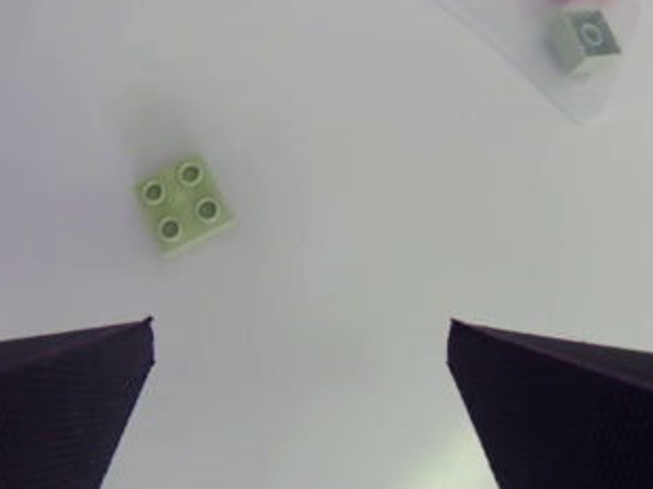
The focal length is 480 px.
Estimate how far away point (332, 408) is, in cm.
18.8
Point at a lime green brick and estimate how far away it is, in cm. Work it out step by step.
Pixel: (183, 204)
Edges: (147, 223), (218, 186)
Span in the image = sqrt((218 - 147)^2 + (223 - 186)^2) = 80 px
True span ≈ 3.2 cm
Depth = focal length * true span / span in the image = 480 * 3.2 / 80 = 19.2 cm
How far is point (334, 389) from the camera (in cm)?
18.9
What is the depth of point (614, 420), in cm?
4.9
